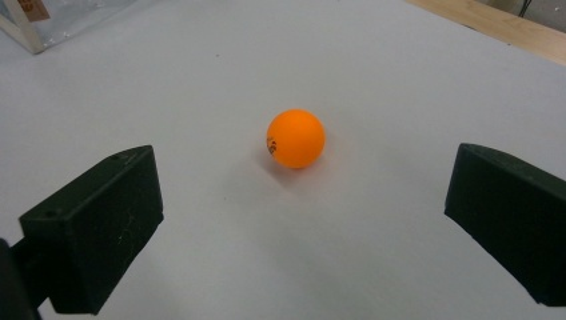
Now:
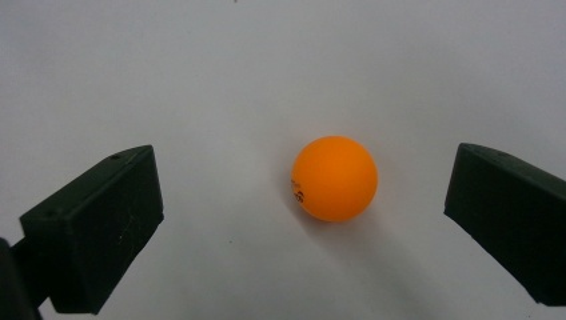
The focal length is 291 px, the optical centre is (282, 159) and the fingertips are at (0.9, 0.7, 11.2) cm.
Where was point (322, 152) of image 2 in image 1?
[286, 116]
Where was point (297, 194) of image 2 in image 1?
[271, 145]
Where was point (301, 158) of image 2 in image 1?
[272, 124]
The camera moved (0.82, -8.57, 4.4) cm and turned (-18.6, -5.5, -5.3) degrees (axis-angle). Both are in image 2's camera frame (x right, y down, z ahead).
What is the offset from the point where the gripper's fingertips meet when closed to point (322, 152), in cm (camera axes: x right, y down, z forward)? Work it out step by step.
Same point in image 1: (286, 116)
Lens distortion: small
Without the rotation = (286, 116) rotated by (18.6, 5.5, 5.3) degrees = (325, 12)
Disparity in y = 12 - 152 = -140 px
Pixels from centre = 12 - 159 = -147 px
Depth = (focal length * move down - pixels from centre * move ahead) / disparity = (291 * (-8.57) - (-147) * 4.4) / (-140) = (-2493.87 - (-646.8)) / (-140) = -1847.07 / (-140) = 13.2 cm
Right of the camera = (x - centre x) * depth / focal length = (322 - 282) * 13.2 / 291 = 1.8 cm
Down from the camera = (y - centre y) * depth / focal length = (152 - 159) * 13.2 / 291 = -0.3 cm
From the fingertips = (right, down, depth) - fingertips = (1.8, -0.3, 13.2) - (0.9, 0.7, 11.2) = (0.9, -1.0, 2.0) cm
Would the fingertips close on that exact spot? no
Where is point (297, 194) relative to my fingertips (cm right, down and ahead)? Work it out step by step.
Same point in image 1: (271, 145)
Lens distortion: small
Without the rotation = (271, 145) rotated by (18.6, 5.5, 5.3) degrees = (305, 46)
Disparity in y = 46 - 194 = -148 px
Pixels from centre = 46 - 159 = -113 px
Depth = (focal length * move down - pixels from centre * move ahead) / disparity = (291 * (-8.57) - (-113) * 4.4) / (-148) = (-2493.87 - (-497.2)) / (-148) = -1996.67 / (-148) = 13.5 cm
Right of the camera = (x - centre x) * depth / focal length = (297 - 282) * 13.5 / 291 = 0.7 cm
Down from the camera = (y - centre y) * depth / focal length = (194 - 159) * 13.5 / 291 = 1.6 cm
From the fingertips = (right, down, depth) - fingertips = (0.7, 1.6, 13.5) - (0.9, 0.7, 11.2) = (-0.2, 0.9, 2.3) cm
Would the fingertips close on that exact spot? no
